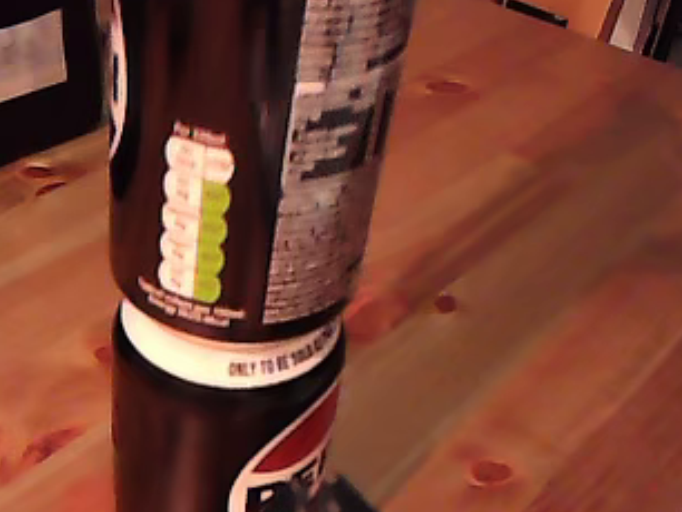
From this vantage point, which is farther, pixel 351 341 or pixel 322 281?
pixel 351 341

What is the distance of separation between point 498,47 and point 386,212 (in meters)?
0.243

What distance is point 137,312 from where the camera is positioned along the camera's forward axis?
0.251m

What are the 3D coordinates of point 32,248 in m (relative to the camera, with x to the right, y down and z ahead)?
(-0.142, -0.004, 0.458)

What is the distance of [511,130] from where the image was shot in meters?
0.614

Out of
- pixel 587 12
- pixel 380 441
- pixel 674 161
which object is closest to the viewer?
pixel 380 441

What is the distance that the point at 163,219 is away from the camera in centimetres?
22.2

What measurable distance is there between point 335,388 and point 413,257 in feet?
0.732

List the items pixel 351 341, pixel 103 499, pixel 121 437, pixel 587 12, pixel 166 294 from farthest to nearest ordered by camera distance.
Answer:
pixel 587 12, pixel 351 341, pixel 103 499, pixel 121 437, pixel 166 294

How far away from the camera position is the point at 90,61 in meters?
0.528

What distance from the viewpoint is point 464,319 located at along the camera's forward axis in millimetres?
456

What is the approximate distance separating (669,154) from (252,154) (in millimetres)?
460

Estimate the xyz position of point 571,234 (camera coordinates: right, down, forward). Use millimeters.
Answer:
(118, -11, 527)

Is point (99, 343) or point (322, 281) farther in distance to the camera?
point (99, 343)

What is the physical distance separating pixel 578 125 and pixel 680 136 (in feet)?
0.207

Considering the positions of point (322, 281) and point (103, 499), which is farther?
point (103, 499)

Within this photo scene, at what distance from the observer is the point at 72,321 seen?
1.375ft

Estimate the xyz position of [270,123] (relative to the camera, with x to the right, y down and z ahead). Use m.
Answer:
(-0.014, -0.027, 0.204)

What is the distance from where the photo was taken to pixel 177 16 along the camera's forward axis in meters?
0.194

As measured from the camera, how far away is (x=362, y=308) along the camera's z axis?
1.490ft

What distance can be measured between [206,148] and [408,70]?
0.479 meters

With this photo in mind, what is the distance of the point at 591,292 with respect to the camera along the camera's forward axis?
1.599 feet

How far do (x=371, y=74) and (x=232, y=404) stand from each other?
0.302 ft
